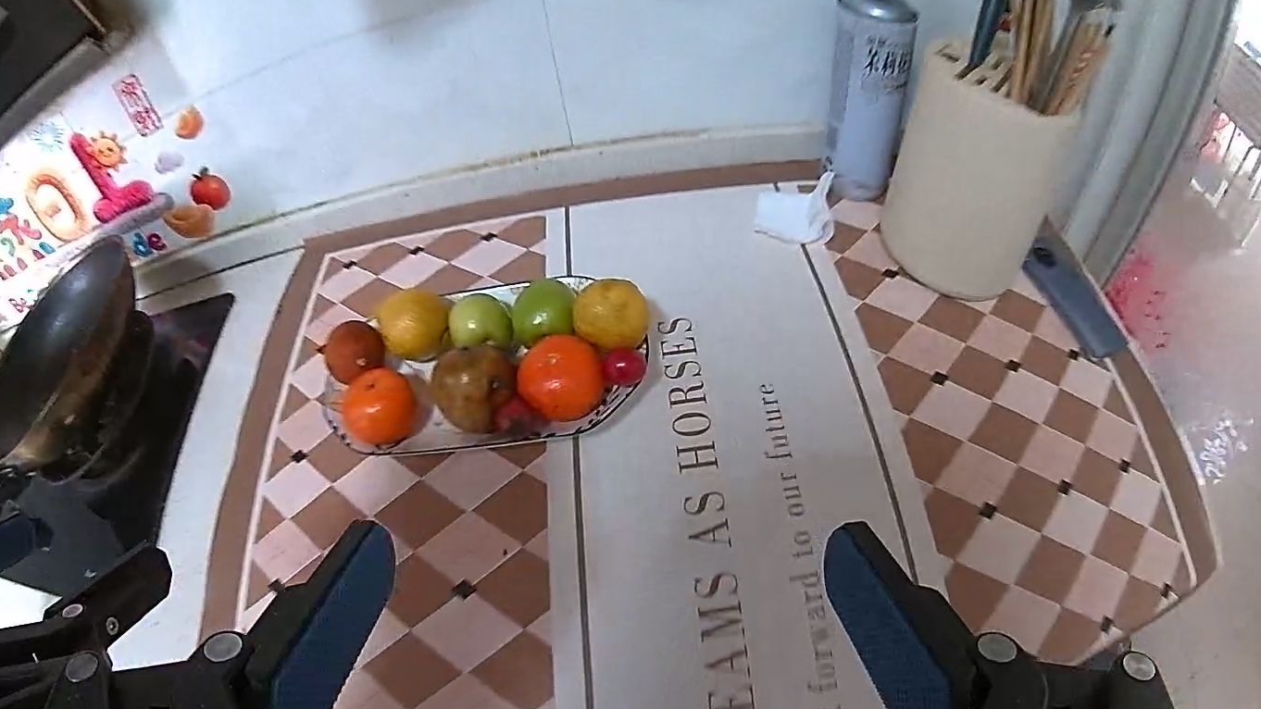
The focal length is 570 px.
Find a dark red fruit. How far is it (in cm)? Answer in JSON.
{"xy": [355, 351], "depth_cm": 43.1}
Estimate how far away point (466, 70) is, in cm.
49.4
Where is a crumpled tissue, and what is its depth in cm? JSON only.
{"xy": [790, 217], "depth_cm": 52.8}
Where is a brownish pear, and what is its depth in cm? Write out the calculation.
Position in the image: (472, 389)
Edges: (473, 346), (473, 433)
Apparent span = 433 - 346 = 87 px
Actual span ~ 6.3 cm
Depth = focal length * actual span / apparent span = 570 * 6.3 / 87 = 41.3 cm
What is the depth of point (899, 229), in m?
0.472
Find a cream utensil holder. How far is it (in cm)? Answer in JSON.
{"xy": [978, 176], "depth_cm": 36.3}
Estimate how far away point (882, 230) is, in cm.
50.3
